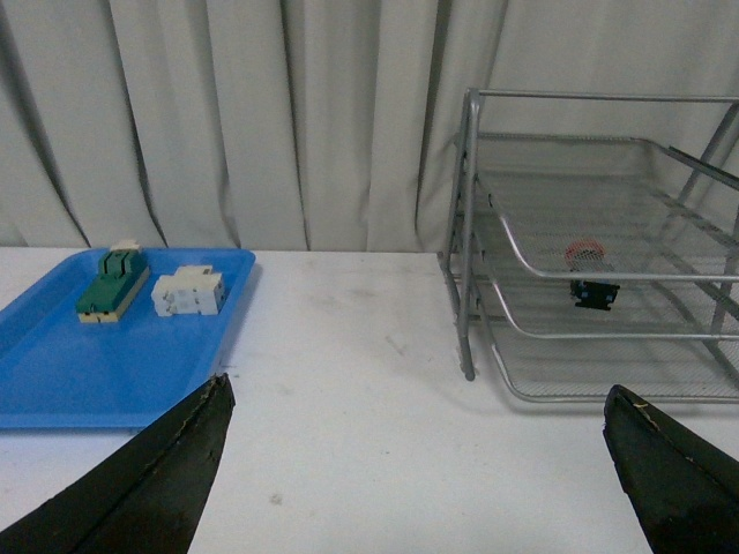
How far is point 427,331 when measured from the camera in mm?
558

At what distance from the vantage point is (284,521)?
350mm

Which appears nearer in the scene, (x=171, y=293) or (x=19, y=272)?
(x=171, y=293)

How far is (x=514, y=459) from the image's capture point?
401 millimetres

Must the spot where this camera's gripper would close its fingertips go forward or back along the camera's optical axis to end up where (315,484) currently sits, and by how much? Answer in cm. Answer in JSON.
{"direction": "forward", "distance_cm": 27.6}

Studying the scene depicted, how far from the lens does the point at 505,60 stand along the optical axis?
0.574 m

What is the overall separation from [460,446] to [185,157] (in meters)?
0.512

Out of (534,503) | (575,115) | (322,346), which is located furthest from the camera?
(575,115)

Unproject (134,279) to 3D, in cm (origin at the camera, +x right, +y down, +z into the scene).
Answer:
(-30.7, -0.5, 59.9)

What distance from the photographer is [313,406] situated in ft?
1.484

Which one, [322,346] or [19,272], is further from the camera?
[19,272]

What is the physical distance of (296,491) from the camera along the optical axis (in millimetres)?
372

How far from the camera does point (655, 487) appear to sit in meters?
0.083

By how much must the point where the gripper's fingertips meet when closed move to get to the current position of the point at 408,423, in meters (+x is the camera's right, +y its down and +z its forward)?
(0.028, 0.110, 0.334)

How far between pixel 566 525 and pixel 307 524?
7.78 inches

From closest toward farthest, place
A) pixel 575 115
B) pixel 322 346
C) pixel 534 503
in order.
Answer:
pixel 534 503, pixel 322 346, pixel 575 115

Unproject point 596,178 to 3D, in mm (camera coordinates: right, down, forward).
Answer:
(326, -151, 657)

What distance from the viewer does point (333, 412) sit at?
44.7 cm

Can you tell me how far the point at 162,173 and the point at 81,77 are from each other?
145 mm

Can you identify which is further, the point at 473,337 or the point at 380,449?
the point at 473,337

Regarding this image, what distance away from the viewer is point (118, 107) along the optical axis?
59.8 centimetres

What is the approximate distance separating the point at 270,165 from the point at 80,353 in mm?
332

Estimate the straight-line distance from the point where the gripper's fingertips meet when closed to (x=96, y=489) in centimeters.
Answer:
6.1

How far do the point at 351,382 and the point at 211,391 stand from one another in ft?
1.313

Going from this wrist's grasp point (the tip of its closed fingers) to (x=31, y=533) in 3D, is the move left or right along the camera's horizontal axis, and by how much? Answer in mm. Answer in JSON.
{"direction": "left", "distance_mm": 52}

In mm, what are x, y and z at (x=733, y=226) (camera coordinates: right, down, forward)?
(410, -64, 513)

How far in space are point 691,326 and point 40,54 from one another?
86.4 centimetres
